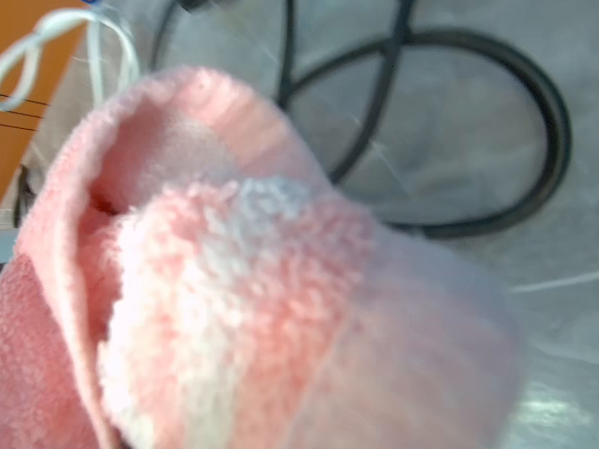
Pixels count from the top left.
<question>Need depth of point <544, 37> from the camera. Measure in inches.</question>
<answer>6.3 inches from the camera.</answer>
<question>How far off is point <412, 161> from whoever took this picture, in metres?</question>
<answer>Maybe 0.187 metres.</answer>
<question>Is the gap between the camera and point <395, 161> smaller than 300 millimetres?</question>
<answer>Yes</answer>
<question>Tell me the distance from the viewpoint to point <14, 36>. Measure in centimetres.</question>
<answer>Roughly 39.1 centimetres from the viewpoint.</answer>
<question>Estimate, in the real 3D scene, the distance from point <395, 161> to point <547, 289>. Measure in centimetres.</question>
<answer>roughly 7.6 centimetres</answer>
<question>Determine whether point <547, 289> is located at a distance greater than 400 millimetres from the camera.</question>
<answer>No</answer>
